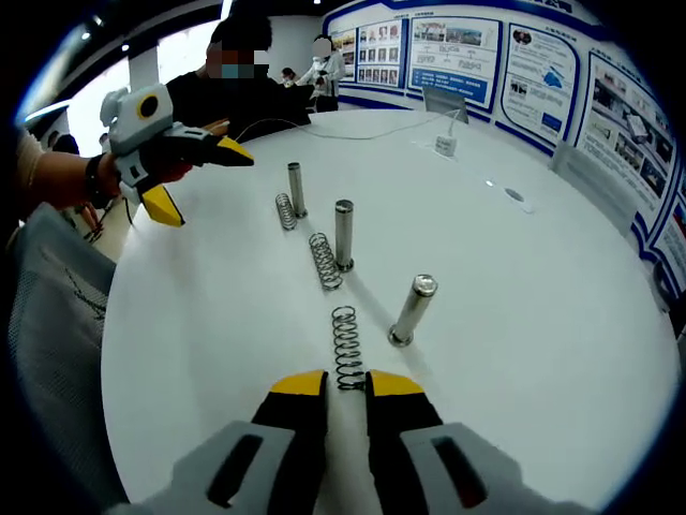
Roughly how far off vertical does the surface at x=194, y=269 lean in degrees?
90 deg
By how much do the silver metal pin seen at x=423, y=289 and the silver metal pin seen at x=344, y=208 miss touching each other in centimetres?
5.9 cm
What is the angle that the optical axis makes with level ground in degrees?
46 deg
